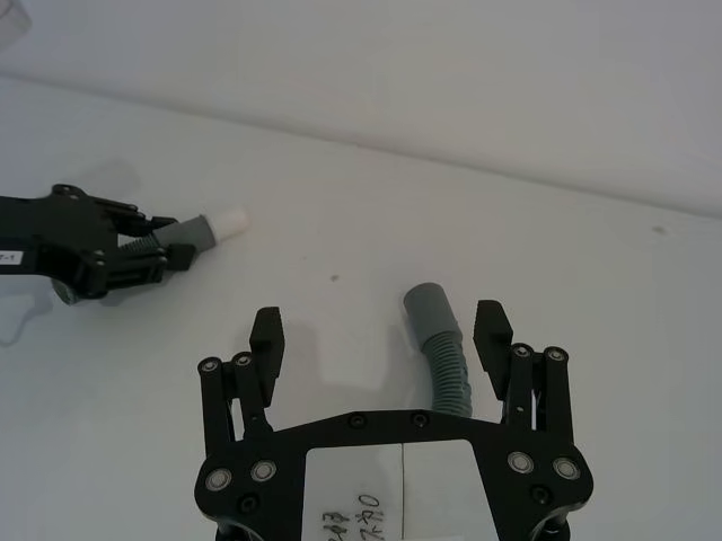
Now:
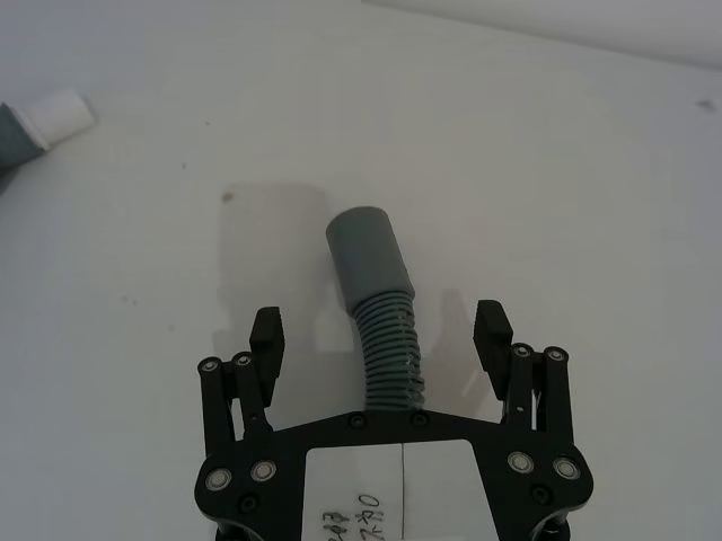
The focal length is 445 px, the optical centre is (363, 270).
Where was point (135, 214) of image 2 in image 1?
[274, 283]
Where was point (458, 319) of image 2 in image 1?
hidden
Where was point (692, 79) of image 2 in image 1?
[646, 214]
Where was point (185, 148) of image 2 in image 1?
[305, 245]
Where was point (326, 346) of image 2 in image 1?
[399, 370]
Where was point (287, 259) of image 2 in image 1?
[372, 316]
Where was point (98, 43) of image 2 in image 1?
[250, 181]
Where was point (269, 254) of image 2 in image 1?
[360, 312]
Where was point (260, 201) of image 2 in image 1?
[354, 279]
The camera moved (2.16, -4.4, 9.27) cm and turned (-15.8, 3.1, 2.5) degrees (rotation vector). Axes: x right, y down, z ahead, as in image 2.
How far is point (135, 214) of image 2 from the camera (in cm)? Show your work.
Same point in image 1: (274, 283)
Lens distortion: small
Without the rotation = (274, 283) rotated by (15.8, -3.1, -2.5) degrees = (243, 162)
Parallax in x = 243 - 135 = 108 px
Pixels from centre = 243 - 363 = -120 px
Depth = (focal length * move right - pixels from centre * move ahead) / parallax = (445 * 2.16 - (-120) * 9.27) / 108 = (961.2 - (-1112.4)) / 108 = 2073.6 / 108 = 19.2 cm
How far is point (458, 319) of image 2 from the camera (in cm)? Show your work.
Same point in image 1: hidden, so can't triangulate
Depth: about 17.9 cm
